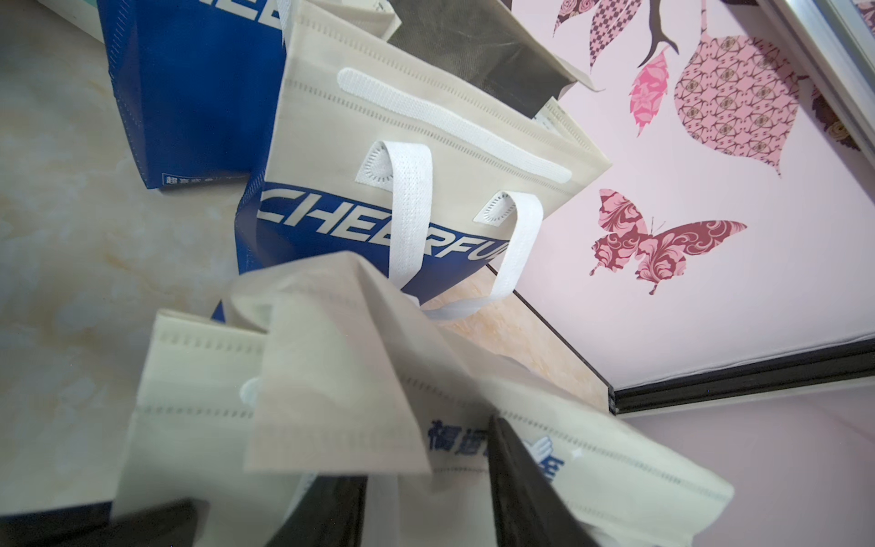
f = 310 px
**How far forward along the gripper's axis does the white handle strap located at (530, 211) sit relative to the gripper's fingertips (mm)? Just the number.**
127

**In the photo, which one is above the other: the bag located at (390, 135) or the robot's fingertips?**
the bag located at (390, 135)

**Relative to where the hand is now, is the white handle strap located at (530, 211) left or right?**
right

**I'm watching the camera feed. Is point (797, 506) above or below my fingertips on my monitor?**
below

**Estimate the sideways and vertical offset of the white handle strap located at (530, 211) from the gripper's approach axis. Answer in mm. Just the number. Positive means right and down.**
(65, -28)

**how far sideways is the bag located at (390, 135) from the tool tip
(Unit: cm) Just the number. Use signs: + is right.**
-2.0

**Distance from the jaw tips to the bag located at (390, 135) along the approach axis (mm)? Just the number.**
103

